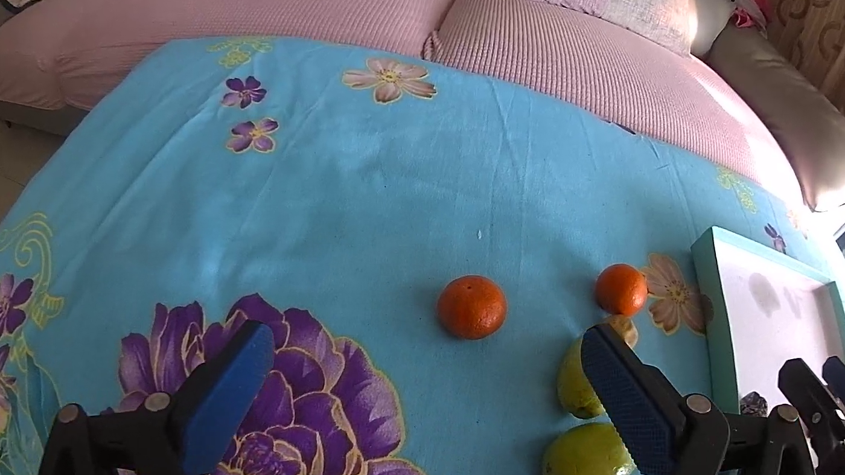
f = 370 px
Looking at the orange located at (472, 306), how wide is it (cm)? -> 3.7 cm
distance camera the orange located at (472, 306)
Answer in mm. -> 180 mm
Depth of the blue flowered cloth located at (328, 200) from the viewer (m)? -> 0.234 m
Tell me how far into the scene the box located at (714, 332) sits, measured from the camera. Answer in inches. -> 7.8 in
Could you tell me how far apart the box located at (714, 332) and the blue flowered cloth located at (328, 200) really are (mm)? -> 291 mm
